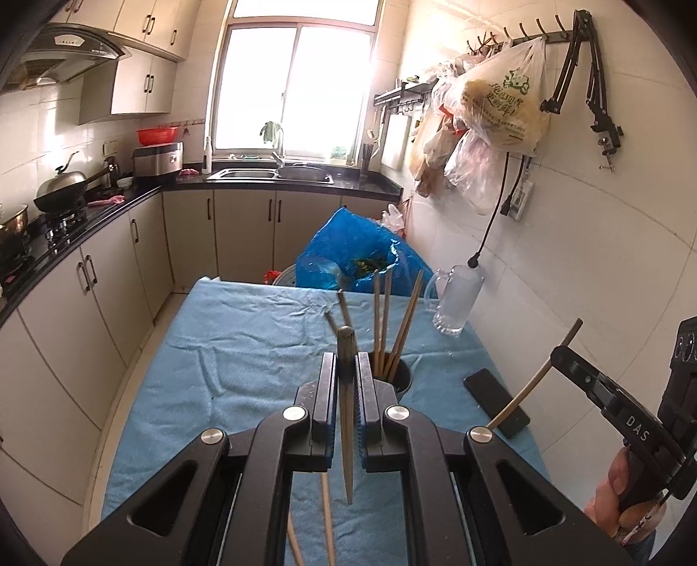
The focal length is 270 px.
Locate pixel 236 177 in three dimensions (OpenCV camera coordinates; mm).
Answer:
(-651, -680, 1396)

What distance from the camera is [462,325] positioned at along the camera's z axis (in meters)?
0.601

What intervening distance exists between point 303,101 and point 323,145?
1.297ft

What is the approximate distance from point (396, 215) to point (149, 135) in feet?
5.518

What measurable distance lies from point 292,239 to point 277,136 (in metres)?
0.724

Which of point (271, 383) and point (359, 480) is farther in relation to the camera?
point (271, 383)

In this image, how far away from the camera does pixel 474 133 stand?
1.931 ft

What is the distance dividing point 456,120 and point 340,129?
134.8 cm

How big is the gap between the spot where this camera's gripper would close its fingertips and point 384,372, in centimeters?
26.5

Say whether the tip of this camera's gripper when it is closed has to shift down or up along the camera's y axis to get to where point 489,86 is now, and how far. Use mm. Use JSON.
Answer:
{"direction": "up", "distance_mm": 491}

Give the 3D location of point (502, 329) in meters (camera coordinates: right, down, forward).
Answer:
(0.436, 0.106, 0.652)

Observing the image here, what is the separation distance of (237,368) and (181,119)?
2002mm

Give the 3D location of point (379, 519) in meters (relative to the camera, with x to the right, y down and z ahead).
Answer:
(0.043, 0.293, 0.249)

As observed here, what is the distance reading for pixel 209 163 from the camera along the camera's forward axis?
1.451m

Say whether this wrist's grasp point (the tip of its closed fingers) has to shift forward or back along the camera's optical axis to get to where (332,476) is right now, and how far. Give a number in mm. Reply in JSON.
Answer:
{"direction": "forward", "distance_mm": 168}

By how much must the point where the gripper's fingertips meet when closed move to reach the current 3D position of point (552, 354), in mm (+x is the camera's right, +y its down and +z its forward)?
(156, 13, 24)

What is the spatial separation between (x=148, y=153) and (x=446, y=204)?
156.7cm

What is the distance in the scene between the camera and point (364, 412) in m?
0.082

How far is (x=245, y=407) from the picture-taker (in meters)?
0.363

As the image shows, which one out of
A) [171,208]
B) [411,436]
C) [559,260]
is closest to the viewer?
[411,436]

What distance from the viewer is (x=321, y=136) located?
1.768 m

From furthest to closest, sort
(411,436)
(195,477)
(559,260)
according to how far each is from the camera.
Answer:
(559,260)
(411,436)
(195,477)

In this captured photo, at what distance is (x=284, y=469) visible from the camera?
0.060m

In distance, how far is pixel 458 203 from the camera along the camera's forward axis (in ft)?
2.936

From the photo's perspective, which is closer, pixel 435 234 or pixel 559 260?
pixel 559 260

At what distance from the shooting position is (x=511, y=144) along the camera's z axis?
0.485m

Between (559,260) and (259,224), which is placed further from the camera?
(259,224)
